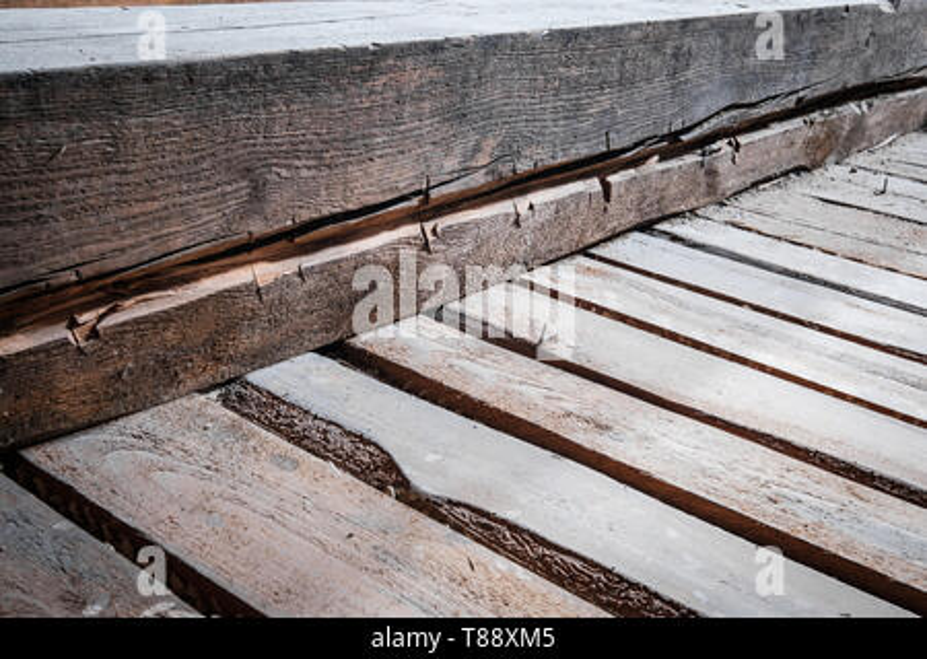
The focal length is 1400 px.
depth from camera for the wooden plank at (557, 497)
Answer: 107.4 cm
